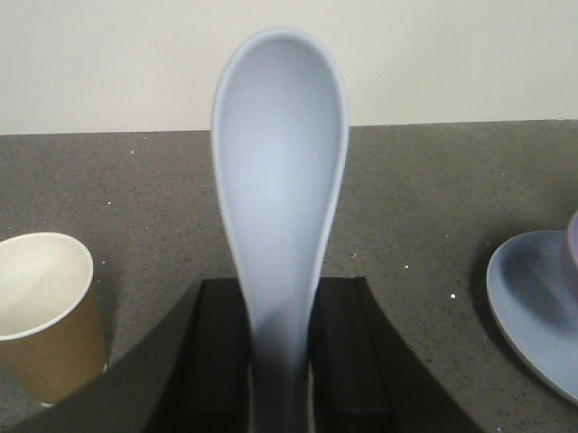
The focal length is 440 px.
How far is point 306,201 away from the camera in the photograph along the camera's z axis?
0.365 feet

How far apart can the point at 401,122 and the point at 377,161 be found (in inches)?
4.78

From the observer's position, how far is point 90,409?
0.208ft

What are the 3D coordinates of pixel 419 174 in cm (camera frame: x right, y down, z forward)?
(19.8, -3.6, 62.7)

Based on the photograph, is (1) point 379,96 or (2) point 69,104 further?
(1) point 379,96

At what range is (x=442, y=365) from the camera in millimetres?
407

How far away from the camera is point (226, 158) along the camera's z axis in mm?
109

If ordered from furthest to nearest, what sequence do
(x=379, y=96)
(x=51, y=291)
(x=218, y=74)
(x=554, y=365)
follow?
(x=379, y=96) > (x=218, y=74) > (x=554, y=365) > (x=51, y=291)

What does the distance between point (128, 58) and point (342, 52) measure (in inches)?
11.53

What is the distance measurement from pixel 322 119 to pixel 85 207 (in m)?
0.484

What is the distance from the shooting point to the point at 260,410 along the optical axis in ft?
0.348

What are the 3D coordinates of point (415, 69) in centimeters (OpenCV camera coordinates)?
(20.5, -19.4, 66.7)

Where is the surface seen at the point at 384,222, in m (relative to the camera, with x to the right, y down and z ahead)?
(0.130, 0.027, 0.547)

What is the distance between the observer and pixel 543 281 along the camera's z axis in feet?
1.534

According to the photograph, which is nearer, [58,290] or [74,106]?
[58,290]

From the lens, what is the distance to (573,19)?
25.51 inches

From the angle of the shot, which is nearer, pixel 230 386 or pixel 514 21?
pixel 230 386

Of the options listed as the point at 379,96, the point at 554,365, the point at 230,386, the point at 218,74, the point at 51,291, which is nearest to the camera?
the point at 230,386

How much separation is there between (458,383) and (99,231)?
39.7 cm

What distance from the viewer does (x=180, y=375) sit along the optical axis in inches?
2.94

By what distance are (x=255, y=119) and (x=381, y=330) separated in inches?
2.41

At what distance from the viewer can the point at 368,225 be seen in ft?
1.781

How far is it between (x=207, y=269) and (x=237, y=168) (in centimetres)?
38.0
